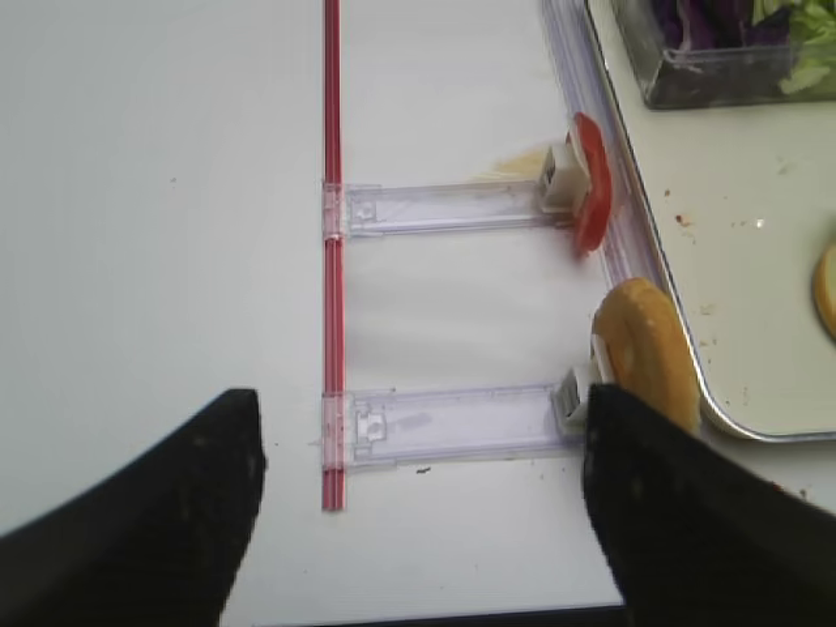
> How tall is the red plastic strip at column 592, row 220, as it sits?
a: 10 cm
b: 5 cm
b
